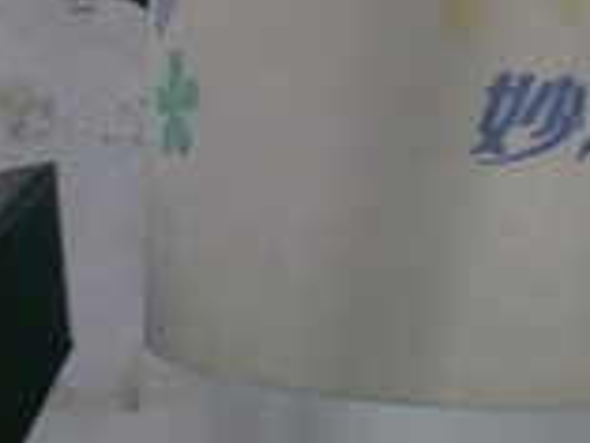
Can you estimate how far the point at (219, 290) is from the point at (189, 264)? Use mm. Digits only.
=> 4
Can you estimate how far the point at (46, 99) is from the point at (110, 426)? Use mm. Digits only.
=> 81
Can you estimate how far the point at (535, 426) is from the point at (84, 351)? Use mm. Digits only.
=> 110
